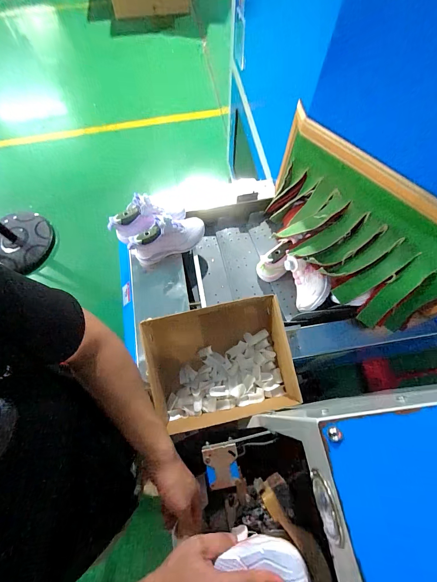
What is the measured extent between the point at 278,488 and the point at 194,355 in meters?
0.39

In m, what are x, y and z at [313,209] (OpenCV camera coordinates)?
(0.250, -0.217, 0.766)

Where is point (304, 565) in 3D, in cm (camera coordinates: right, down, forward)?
(10.6, 34.3, 33.9)

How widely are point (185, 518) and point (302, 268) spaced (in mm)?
617

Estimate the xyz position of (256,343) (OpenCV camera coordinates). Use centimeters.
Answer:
(9.5, 13.7, 72.1)

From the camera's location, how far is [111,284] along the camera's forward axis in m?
2.21

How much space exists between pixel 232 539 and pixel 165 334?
0.44 m

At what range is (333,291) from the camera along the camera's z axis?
761mm

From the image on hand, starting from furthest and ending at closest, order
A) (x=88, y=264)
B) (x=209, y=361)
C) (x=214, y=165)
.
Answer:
(x=88, y=264), (x=214, y=165), (x=209, y=361)

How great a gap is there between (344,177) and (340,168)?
2.4 cm

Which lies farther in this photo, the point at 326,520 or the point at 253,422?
the point at 253,422

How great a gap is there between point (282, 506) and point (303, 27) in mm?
1476

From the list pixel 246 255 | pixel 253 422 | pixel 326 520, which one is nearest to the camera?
pixel 326 520

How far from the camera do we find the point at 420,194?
2.006 feet

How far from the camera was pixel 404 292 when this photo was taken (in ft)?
2.28

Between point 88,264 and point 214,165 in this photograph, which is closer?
point 214,165

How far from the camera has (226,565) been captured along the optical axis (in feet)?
1.15

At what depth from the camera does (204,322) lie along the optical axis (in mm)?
719

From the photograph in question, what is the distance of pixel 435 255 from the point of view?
2.076 ft

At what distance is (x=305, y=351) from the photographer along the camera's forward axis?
73.4cm

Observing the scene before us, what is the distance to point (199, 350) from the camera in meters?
0.72

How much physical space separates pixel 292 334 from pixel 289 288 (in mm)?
164
